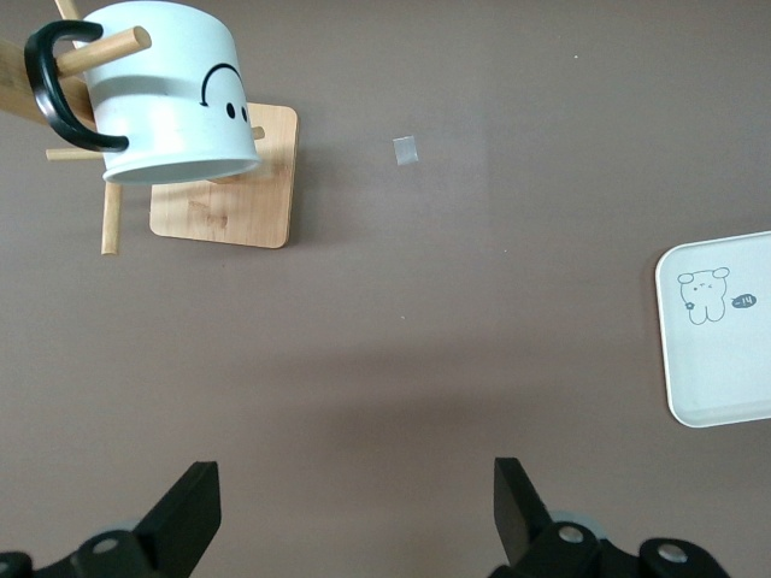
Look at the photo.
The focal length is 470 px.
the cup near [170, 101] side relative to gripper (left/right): Left.
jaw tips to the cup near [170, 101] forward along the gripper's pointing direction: 4 in.
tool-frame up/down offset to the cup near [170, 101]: Up: 6 in.
